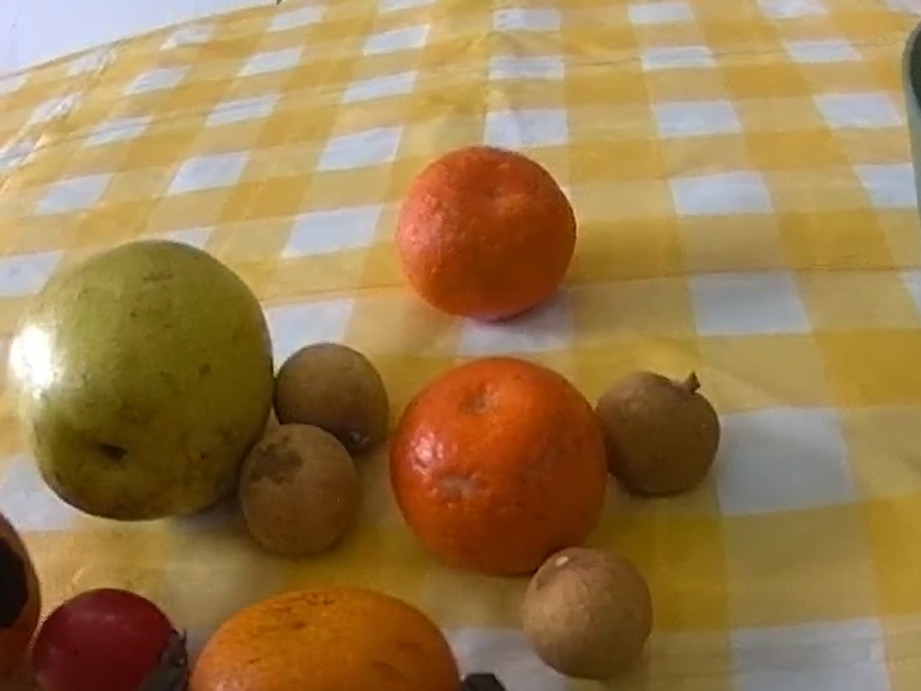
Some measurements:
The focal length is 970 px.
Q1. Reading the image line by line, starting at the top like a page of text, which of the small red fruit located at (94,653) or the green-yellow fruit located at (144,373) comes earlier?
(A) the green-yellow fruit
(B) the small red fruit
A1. A

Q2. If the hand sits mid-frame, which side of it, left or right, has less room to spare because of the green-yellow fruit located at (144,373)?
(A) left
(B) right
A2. A

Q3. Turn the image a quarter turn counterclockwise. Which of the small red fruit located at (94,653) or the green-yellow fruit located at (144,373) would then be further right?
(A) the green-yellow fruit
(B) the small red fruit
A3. B

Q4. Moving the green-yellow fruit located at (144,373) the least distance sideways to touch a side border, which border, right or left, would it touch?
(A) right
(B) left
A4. B

